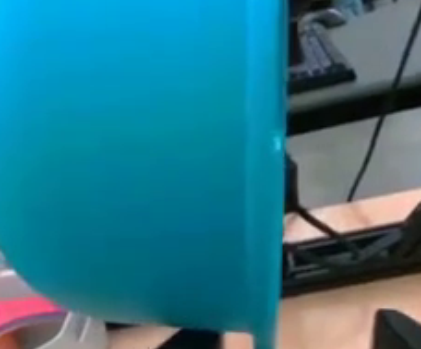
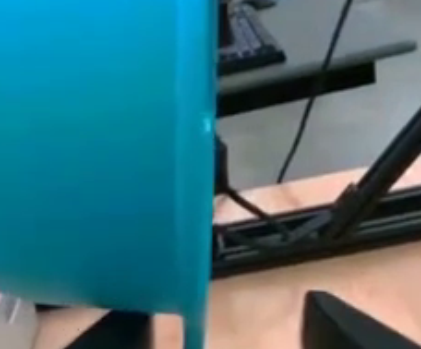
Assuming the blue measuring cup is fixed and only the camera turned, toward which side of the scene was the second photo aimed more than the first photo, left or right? right
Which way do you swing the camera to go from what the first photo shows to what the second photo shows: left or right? right
